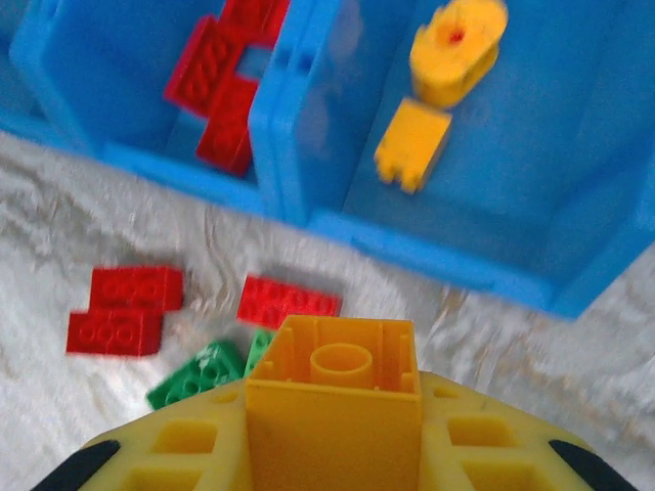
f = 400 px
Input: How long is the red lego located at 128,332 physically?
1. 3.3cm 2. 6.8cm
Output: 2
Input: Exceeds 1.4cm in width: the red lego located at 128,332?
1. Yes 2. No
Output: 1
